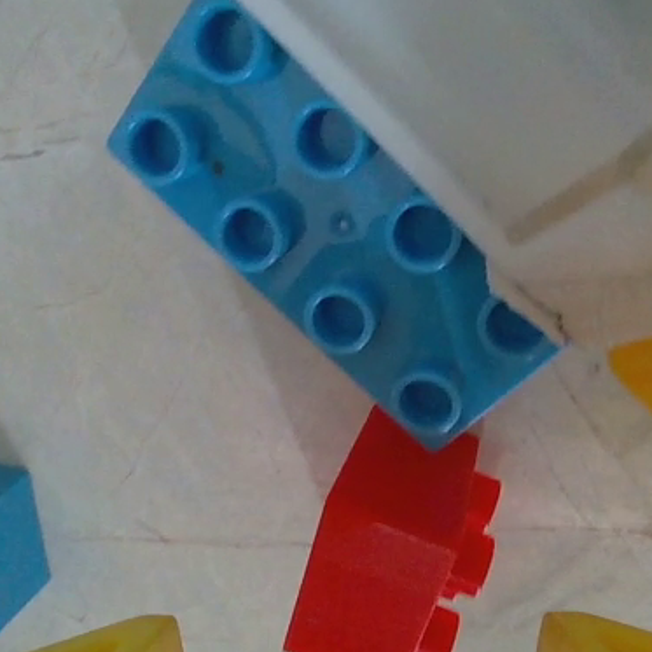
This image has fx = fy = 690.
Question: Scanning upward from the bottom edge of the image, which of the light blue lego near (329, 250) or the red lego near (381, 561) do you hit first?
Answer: the red lego

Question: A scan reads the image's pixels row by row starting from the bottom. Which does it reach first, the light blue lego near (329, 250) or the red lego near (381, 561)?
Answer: the red lego

